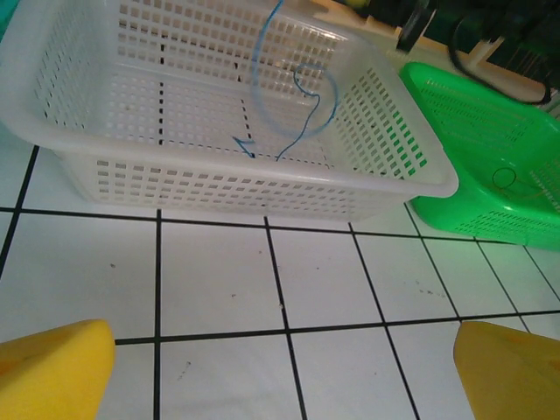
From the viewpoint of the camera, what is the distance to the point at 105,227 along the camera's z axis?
0.885 feet

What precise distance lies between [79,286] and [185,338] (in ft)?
0.268

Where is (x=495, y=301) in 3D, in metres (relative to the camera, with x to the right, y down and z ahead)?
(0.252, 0.104, 0.398)

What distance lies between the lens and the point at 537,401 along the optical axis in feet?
0.218

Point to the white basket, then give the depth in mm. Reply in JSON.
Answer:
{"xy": [218, 188], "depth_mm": 258}

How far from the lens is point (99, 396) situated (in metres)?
0.089

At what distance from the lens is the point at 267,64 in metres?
0.432

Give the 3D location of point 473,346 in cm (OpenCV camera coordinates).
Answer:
(4.9, 3.4, 8.7)

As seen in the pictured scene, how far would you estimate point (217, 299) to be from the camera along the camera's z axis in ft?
0.886

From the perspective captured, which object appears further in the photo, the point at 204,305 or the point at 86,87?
the point at 86,87

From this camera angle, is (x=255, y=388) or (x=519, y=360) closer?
(x=519, y=360)

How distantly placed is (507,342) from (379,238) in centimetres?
31.3

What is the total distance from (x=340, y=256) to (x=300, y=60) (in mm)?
255

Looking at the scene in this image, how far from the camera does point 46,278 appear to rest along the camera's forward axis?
23.2cm

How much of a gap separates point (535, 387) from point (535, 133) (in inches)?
26.75

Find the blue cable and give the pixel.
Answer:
(318,108)

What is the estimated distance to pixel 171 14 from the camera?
36.3 cm

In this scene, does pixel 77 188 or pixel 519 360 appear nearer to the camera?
pixel 519 360

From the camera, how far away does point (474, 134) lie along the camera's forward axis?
0.585 m
